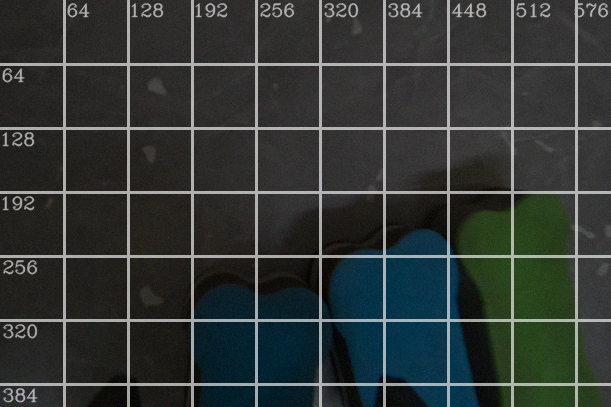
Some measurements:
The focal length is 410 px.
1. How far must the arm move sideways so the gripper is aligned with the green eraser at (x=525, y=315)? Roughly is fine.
Around 8 centimetres right.
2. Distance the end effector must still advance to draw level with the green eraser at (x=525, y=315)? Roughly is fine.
3 centimetres.
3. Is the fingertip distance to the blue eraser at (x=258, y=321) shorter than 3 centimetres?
Yes.
